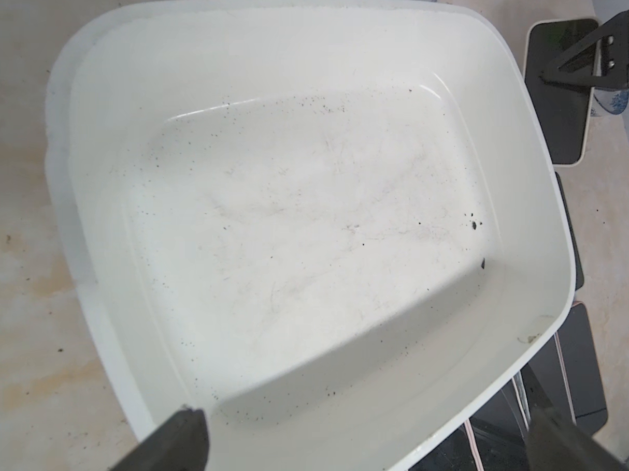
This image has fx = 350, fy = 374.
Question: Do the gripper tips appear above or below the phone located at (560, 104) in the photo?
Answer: below

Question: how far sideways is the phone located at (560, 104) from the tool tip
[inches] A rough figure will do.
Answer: 9 in to the right

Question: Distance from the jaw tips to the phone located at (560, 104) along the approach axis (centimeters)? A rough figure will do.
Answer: 32 cm

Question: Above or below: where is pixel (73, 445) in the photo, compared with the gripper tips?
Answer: below

